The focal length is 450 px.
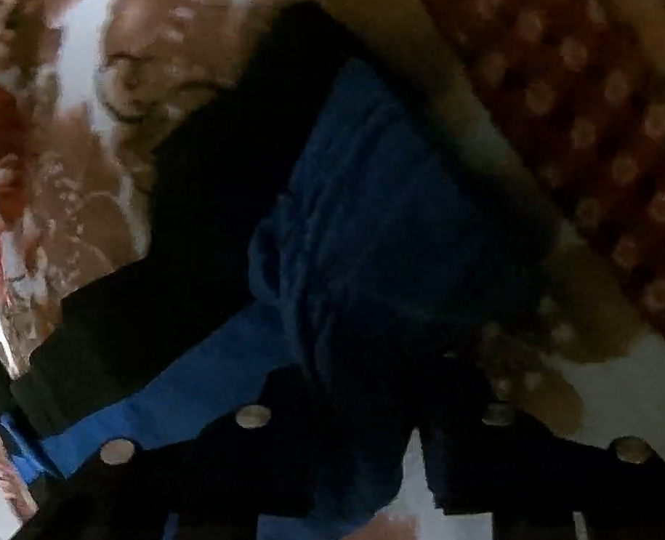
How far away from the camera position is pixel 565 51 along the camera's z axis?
0.307ft

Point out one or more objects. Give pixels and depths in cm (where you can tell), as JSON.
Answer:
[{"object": "red patterned rug", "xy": [581, 59], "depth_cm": 9.2}, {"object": "blue garment", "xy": [377, 219]}]

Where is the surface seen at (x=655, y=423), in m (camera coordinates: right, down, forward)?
(0.092, 0.048, 0.100)

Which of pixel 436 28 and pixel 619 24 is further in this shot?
pixel 436 28

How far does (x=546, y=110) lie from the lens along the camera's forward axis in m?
0.10

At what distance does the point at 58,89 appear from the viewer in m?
0.25

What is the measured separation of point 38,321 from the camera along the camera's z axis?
0.34 meters

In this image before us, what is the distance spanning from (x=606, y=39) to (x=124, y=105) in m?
0.22

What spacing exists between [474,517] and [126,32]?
28.1cm

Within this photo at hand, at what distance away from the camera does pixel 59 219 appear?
27.8cm

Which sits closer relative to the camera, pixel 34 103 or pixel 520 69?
pixel 520 69

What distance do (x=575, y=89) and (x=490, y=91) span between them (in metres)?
0.02

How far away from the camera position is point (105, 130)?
0.735 ft

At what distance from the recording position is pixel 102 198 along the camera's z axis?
23.7cm

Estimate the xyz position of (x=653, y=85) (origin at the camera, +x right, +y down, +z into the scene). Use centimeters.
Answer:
(7.9, -4.4, 8.2)

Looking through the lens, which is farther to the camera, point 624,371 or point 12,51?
point 12,51

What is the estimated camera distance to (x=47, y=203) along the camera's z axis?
287mm

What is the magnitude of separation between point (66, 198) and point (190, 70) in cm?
15.5
